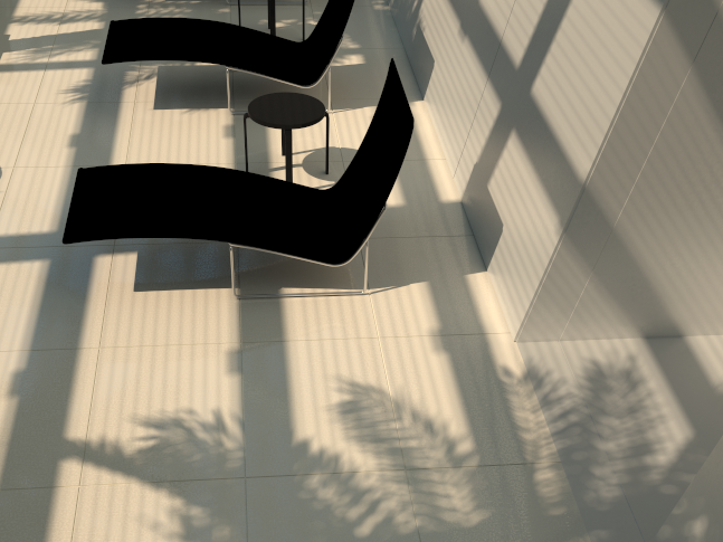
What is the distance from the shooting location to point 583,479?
4.90 meters

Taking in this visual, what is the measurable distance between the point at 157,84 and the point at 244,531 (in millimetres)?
5293

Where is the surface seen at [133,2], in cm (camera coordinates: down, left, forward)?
(-267, 232, 1049)

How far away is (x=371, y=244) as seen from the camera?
22.1ft

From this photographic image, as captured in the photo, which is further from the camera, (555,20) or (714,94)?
(555,20)

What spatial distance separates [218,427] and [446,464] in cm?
123

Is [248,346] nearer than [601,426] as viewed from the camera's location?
No

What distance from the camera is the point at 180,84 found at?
8847 mm

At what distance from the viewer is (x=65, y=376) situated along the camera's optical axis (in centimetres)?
544

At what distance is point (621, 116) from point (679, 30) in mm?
466

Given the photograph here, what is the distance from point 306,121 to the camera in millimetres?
7100

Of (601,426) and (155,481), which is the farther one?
(601,426)

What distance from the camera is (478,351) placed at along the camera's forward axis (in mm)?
5779

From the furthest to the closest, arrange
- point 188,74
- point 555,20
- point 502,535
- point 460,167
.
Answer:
point 188,74
point 460,167
point 555,20
point 502,535

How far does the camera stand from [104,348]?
5683 mm

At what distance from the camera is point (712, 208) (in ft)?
18.1

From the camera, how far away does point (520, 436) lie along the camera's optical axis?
16.9ft

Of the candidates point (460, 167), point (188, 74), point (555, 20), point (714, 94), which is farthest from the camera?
point (188, 74)

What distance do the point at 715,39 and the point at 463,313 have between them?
2.07 metres

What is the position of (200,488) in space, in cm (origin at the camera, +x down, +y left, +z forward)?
(108, 80, 474)

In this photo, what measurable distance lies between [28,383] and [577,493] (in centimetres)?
304

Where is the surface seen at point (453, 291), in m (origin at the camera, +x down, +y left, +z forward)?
(0.14, -0.59, 6.31)

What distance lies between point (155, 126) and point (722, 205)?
14.9 feet
